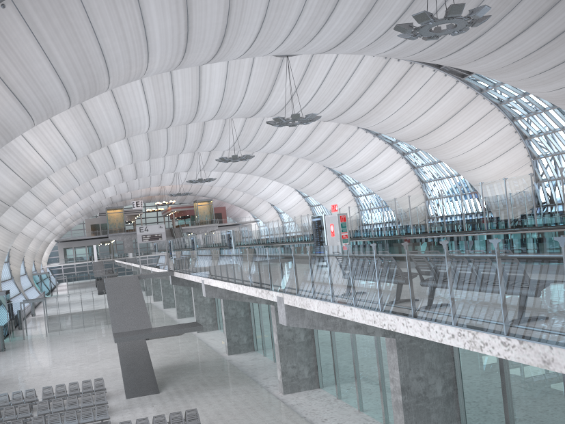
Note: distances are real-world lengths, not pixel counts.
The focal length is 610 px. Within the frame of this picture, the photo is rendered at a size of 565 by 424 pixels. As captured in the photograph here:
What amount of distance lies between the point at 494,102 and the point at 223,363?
110 ft

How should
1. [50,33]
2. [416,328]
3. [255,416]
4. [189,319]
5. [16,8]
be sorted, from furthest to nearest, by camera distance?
[189,319] → [50,33] → [16,8] → [255,416] → [416,328]

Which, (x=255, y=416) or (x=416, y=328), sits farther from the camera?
(x=255, y=416)

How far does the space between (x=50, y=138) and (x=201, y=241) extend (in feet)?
62.1

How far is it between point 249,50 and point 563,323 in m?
30.1

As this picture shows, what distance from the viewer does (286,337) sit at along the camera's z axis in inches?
960

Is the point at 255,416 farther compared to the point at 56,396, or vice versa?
the point at 56,396

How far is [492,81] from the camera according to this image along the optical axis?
48613 mm

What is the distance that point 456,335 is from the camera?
295 inches

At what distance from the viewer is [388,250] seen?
8.95 m

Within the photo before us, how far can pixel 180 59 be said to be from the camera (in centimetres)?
3178

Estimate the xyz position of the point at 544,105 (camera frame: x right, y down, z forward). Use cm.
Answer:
(2073, -838, 4888)

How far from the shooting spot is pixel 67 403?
23128mm

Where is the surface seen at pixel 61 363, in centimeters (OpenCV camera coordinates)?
(-1328, 908, 3570)

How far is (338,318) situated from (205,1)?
1825 centimetres

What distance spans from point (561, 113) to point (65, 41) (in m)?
38.6

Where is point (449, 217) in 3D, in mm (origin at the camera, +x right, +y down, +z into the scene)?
(5003, 160, 18297)

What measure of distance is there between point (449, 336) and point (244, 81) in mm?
40533

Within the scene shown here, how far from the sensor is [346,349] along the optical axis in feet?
71.6

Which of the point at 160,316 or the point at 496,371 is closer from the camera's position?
the point at 496,371

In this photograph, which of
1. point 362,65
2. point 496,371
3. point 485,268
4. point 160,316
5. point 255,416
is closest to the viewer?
point 485,268

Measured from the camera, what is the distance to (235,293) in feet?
78.3

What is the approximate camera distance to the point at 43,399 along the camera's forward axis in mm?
25646
